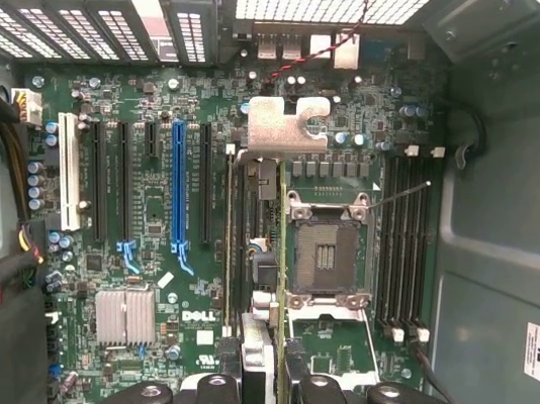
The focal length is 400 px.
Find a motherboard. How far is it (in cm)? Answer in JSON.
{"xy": [178, 237], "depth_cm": 30.7}
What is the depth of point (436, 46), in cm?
28.2
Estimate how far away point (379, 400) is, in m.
0.101
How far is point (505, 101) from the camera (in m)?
0.248
